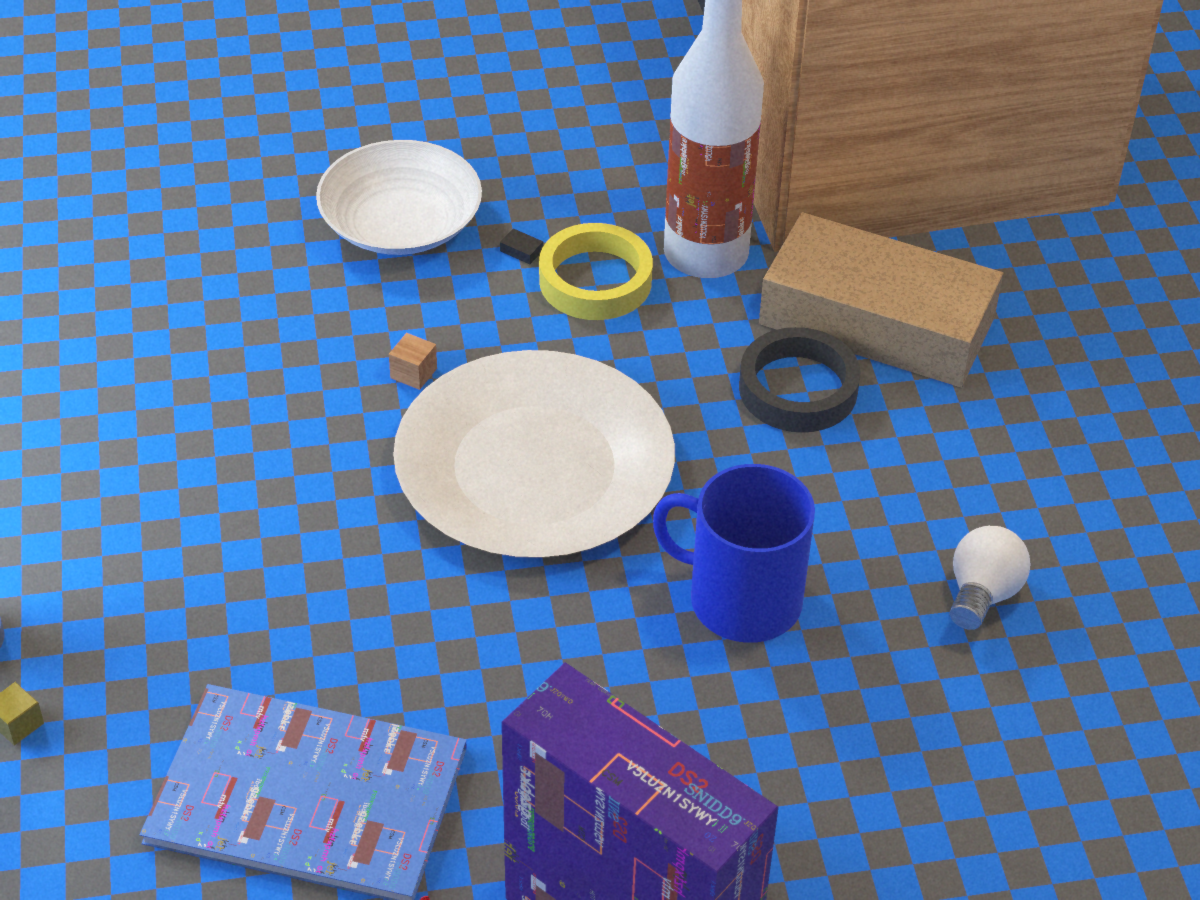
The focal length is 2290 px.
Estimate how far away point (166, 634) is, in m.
1.732
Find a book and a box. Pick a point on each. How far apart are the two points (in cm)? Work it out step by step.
Book: at (306, 793), depth ≈ 162.2 cm
Box: at (882, 297), depth ≈ 191.8 cm
Offset in the image plane ≈ 57.9 cm
Depth offset = 191.8 - 162.2 = 29.6 cm
Distance = √(offset in the image plane² + depth offset²) = √(57.9² + 29.6²) = 65.0 cm
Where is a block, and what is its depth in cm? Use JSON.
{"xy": [521, 246], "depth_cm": 201.7}
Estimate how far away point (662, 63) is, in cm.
221.4
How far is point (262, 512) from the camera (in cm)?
181.6
